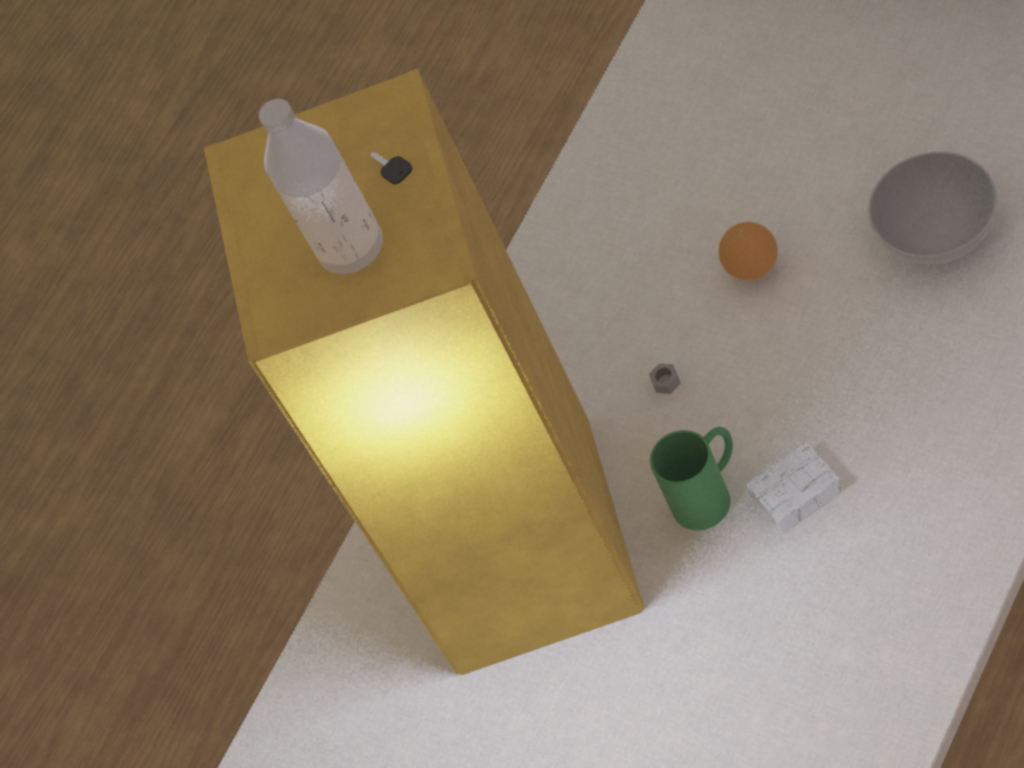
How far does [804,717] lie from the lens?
299.2cm

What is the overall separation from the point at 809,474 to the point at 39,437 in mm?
1661

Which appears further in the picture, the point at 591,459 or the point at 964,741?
the point at 964,741

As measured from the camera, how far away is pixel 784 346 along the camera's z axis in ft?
10.69

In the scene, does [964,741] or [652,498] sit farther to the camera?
[964,741]

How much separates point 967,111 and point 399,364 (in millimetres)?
1050

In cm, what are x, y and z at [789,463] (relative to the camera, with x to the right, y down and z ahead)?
(32.3, 9.3, 313.6)

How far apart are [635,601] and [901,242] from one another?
0.56 metres

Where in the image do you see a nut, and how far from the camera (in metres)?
(668, 384), 3.254 metres

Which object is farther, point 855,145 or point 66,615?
point 66,615

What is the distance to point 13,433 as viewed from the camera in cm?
437.6

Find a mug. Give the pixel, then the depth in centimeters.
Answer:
(693, 477), 306.4 centimeters

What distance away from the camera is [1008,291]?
3.21m

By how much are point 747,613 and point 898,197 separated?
1.884ft

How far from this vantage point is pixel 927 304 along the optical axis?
3.23 m

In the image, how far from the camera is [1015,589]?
3.02 meters

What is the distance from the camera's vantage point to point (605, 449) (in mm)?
3250

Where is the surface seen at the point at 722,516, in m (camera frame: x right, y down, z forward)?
(0.246, 0.155, 3.149)

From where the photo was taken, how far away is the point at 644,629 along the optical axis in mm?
3106
